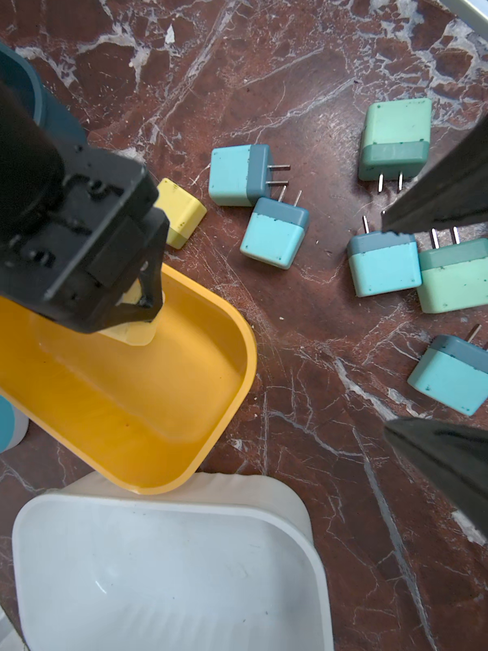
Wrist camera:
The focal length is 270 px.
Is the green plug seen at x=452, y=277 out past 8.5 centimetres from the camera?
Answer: Yes
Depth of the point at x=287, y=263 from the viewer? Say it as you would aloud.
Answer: Twenty-two centimetres
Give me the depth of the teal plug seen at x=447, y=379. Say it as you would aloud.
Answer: Nineteen centimetres
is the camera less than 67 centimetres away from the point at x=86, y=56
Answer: Yes
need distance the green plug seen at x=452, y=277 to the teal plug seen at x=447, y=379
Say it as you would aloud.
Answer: Seven centimetres
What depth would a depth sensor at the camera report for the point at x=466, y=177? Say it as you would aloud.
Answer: Six centimetres
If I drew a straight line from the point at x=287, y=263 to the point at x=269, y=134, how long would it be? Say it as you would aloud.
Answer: Twelve centimetres
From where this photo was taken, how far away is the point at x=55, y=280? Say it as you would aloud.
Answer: Nine centimetres
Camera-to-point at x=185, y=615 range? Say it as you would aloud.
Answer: Twenty-six centimetres
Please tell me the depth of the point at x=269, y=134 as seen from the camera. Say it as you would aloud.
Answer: Twenty-four centimetres
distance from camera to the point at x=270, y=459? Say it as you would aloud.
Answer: Twenty-five centimetres
